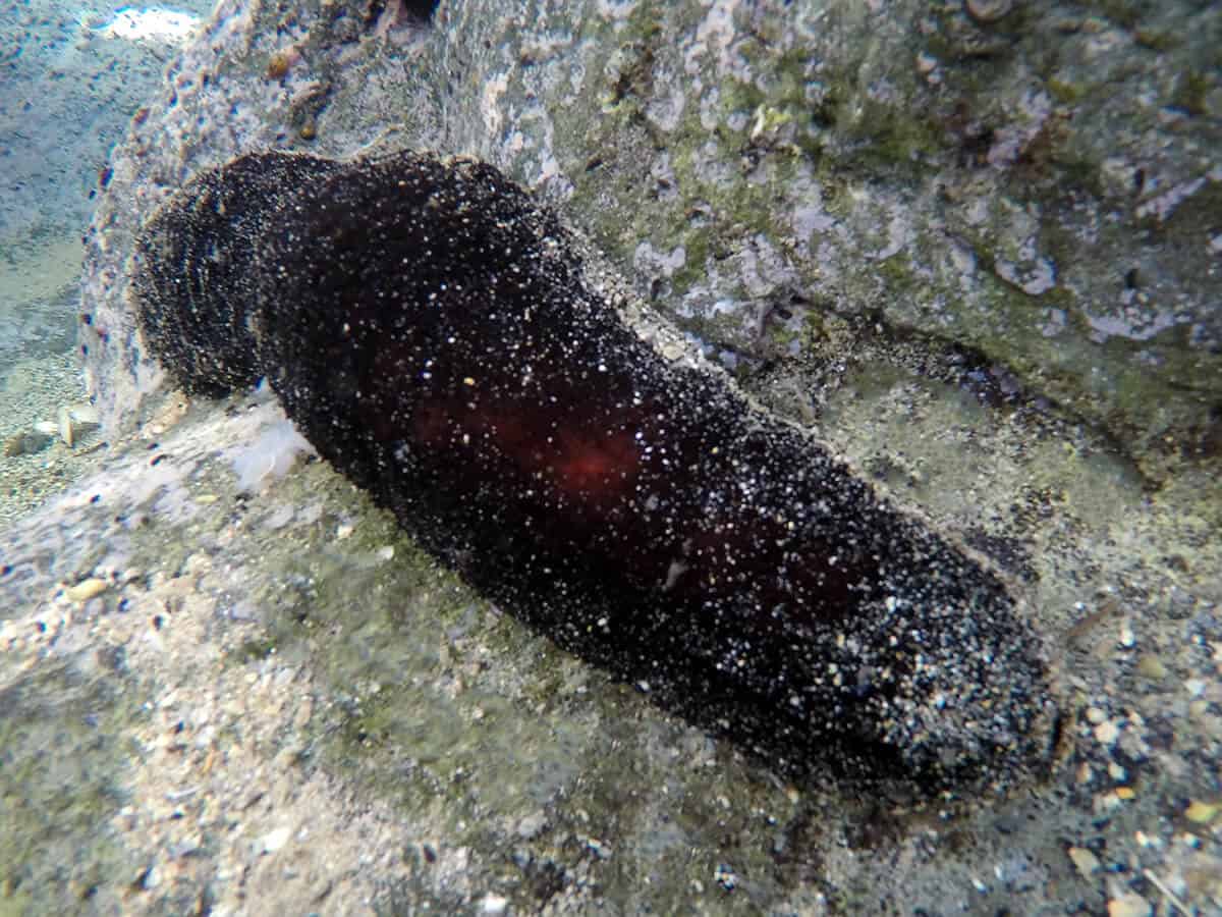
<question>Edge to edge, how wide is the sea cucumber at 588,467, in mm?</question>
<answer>About 53 mm</answer>
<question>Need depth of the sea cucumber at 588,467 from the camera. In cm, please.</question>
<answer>About 14.7 cm</answer>
